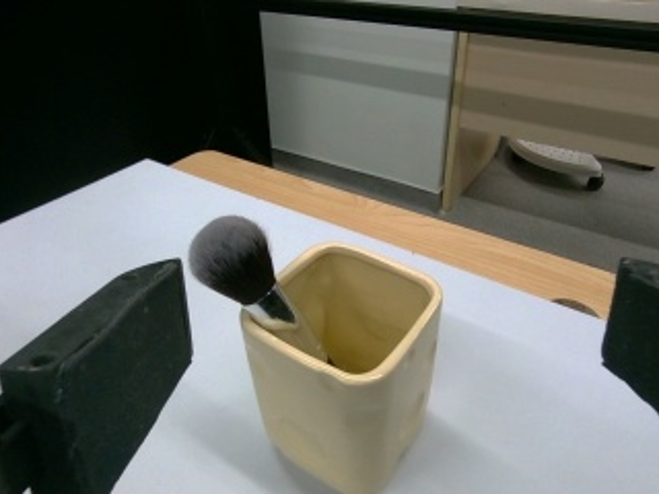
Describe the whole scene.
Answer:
A cream-colored holder stands on a white surface with a soft, dark-bristled makeup brush leaning inside it. Dark gripper fingers show at the left and right edges of the picture. Behind the table's wooden edge there is a gray floor, pale panels and what looks like part of a chair base.
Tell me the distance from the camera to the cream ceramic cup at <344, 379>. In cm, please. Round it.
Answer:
18 cm
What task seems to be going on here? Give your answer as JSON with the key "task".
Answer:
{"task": "putting a makeup brush into a holder or taking it out"}
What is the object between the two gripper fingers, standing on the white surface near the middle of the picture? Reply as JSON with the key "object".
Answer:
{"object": "cream-colored cup or holder with rounded square sides"}
